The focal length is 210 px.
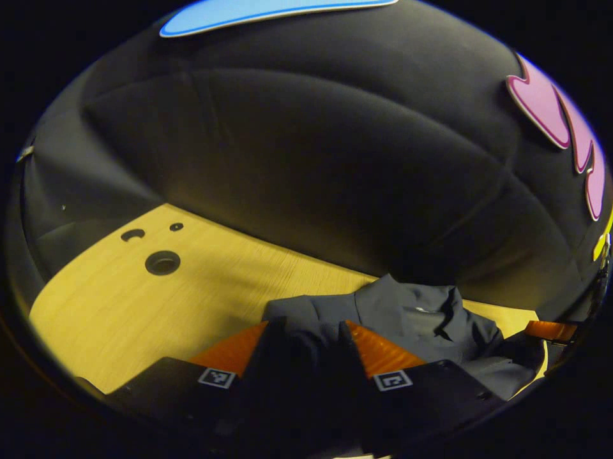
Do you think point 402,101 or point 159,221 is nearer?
point 402,101

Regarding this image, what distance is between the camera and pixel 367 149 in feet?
0.502

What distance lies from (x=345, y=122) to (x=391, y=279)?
233 mm

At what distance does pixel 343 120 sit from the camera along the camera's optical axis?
0.140 meters

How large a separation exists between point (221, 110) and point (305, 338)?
27.0 centimetres

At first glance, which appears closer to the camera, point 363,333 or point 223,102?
point 363,333

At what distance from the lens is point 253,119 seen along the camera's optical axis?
0.159 m

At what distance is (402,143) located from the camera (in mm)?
138

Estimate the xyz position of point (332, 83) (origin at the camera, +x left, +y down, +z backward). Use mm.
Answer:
(-19, -127, -117)

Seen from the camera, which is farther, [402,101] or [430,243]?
[430,243]

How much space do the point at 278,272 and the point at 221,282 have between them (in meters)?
0.083

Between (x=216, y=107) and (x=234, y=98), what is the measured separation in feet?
0.081

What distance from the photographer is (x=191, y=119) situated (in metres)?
0.170

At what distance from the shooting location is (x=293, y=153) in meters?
0.178

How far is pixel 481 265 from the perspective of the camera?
8.02 inches

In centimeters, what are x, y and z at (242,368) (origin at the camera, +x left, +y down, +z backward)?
(2.9, 7.1, -6.9)

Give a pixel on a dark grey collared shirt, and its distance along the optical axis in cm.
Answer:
(413, 312), 22.9 cm

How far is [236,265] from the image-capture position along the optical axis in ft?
0.916

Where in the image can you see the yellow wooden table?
[145,312]
